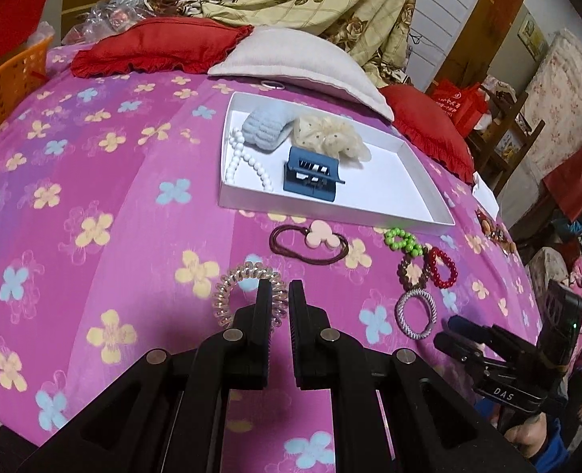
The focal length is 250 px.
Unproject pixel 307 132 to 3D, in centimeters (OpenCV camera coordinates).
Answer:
(2.4, -14.2, 31.9)

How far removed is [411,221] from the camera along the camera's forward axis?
288mm

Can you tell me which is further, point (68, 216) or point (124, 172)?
point (124, 172)

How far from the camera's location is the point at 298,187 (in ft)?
0.902

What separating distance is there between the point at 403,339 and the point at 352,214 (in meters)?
0.144

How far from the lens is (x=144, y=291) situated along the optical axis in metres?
0.164

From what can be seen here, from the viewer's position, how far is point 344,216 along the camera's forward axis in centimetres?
26.6

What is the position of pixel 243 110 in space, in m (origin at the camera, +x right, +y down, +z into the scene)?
(-0.073, -0.198, 0.346)

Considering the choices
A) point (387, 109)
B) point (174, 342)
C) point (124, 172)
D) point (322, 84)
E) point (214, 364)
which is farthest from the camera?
point (387, 109)

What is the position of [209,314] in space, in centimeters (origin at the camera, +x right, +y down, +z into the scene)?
(-6.1, 5.9, 17.4)

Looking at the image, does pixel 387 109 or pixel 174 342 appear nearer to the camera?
pixel 174 342

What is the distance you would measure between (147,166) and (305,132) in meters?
0.209

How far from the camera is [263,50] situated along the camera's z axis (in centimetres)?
40.0

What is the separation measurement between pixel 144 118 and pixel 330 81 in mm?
371

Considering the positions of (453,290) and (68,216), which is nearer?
(68,216)

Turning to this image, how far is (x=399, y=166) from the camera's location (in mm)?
422

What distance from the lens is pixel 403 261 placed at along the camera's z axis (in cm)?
27.2

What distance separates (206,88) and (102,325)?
403 millimetres

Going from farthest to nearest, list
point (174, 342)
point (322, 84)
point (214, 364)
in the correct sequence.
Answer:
point (322, 84) → point (174, 342) → point (214, 364)

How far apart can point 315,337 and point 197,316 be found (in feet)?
0.407

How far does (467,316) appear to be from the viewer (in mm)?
267

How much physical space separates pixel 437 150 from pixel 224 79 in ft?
1.768

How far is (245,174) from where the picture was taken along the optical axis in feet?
0.879
